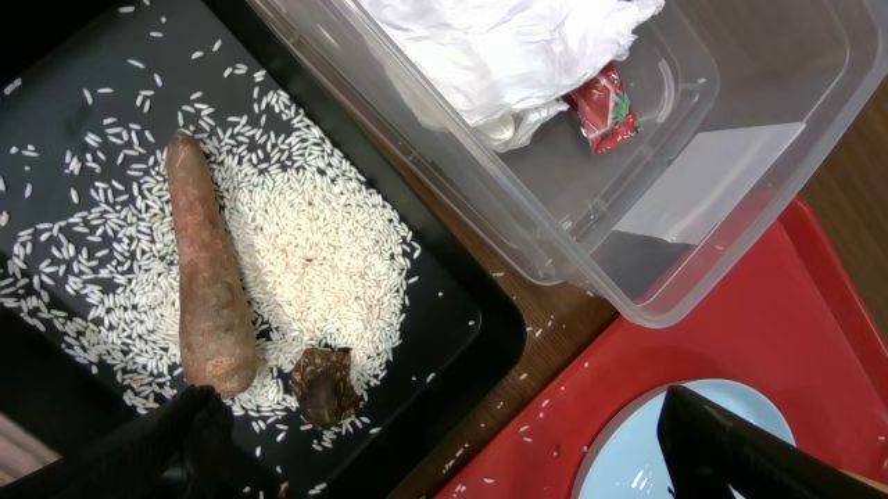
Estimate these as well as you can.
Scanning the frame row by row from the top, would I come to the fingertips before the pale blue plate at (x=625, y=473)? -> yes
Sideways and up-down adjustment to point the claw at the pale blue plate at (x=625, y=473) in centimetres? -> right by 12.2 and down by 19.7
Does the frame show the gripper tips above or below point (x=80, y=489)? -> above
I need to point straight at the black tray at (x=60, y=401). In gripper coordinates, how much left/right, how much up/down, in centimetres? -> left by 17.7 and down by 8.0
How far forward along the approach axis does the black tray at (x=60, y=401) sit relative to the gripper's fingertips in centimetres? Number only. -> 8.2
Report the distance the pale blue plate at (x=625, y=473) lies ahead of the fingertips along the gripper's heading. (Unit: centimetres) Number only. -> 13.5
